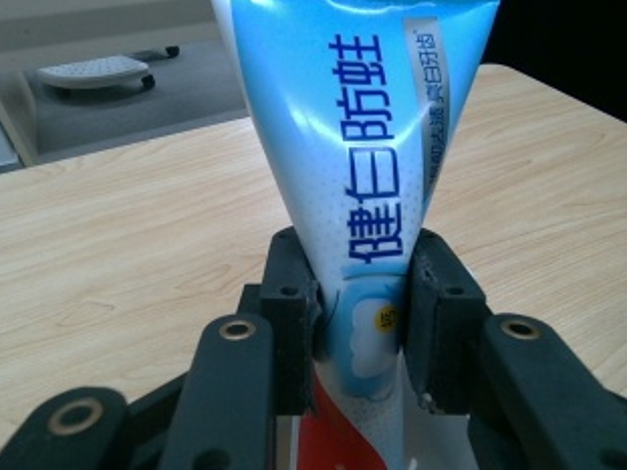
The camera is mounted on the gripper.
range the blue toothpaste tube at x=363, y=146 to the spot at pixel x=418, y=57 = 0.020 m
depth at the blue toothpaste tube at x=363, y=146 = 0.081 m
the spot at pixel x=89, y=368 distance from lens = 0.232 m
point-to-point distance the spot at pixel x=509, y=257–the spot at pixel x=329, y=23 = 0.253 m
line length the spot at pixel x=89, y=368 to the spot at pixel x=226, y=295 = 0.084 m
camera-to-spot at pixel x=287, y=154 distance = 0.083 m
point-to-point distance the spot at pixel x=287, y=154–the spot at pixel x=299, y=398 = 0.046 m
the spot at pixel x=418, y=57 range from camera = 0.082 m
